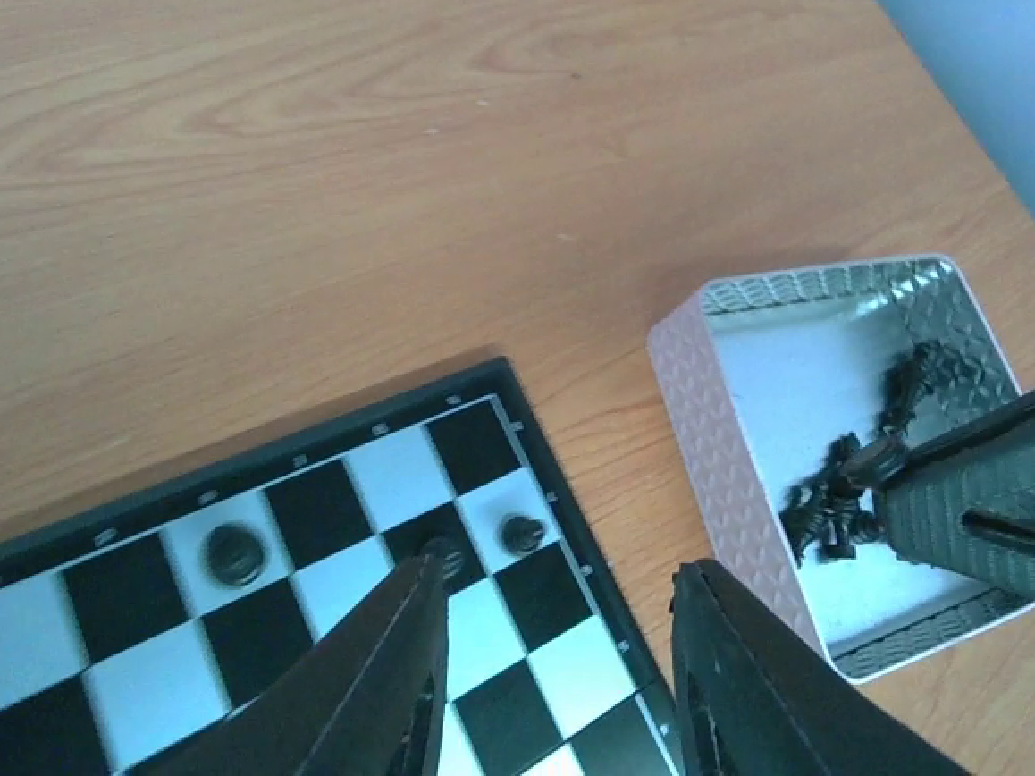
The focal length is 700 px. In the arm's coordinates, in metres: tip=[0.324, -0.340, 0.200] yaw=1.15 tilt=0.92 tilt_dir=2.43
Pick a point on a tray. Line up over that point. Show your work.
Tray: at (687, 401)
Going straight down, the gripper lands at: (382, 645)
Offset right in the picture ≈ 0.123 m
Offset up in the picture ≈ 0.104 m
Picture right, in the arm's axes = (cos(yaw), sin(yaw)) = (cos(1.15), sin(1.15)) = (0.408, 0.913)
Picture up, in the arm's axes = (-sin(yaw), cos(yaw)) = (-0.913, 0.408)
Move = offset right · picture right + offset up · picture up = 0.123 · (0.408, 0.913) + 0.104 · (-0.913, 0.408) = (-0.045, 0.155) m
Goal = tip + move = (0.324, -0.340) + (-0.045, 0.155) = (0.279, -0.185) m
Length of the move = √((-0.045)² + 0.155²) = 0.161 m
Lined up before the move (within 0.02 m)? 0.161 ≥ 0.02, so no
